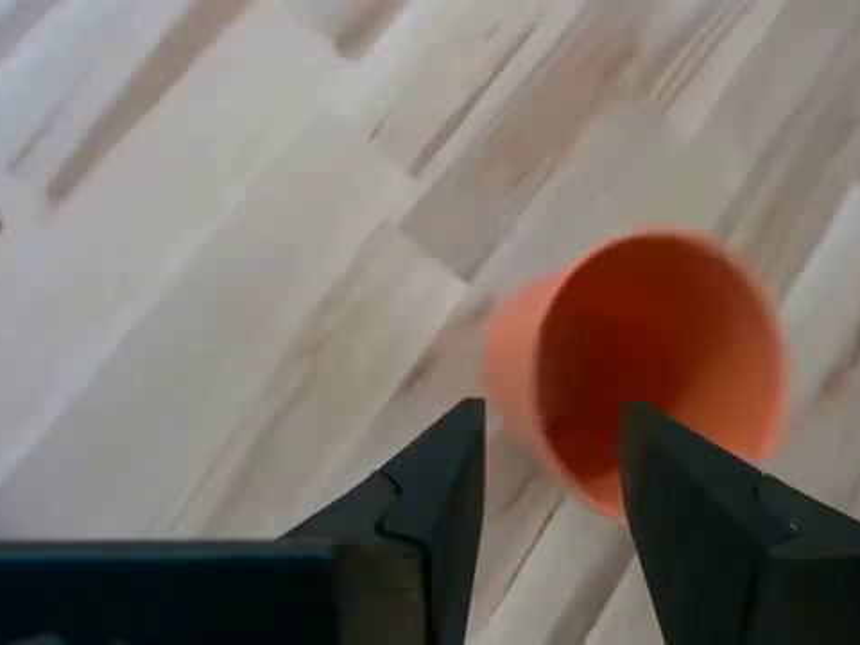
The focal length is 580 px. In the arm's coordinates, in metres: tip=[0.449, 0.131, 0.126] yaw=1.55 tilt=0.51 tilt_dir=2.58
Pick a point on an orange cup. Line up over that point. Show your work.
Orange cup: at (597, 355)
Where the gripper would land: (440, 400)
Gap right in the image ≈ 0.054 m
Gap up in the image ≈ 0.018 m
Image right, in the arm's axes = (cos(yaw), sin(yaw)) = (cos(1.55), sin(1.55)) = (0.021, 1.000)
Image up, in the arm's axes = (-sin(yaw), cos(yaw)) = (-1.000, 0.021)
Move = gap right × image right + gap up × image up = 0.054 × (0.021, 1.000) + 0.018 × (-1.000, 0.021) = (-0.017, 0.054) m
New position = tip + move = (0.449, 0.131) + (-0.017, 0.054) = (0.432, 0.185) m
Distance to move = √((-0.017)² + 0.054²) = 0.057 m
Already lined up (within 0.02 m)? 0.057 ≥ 0.02, so no
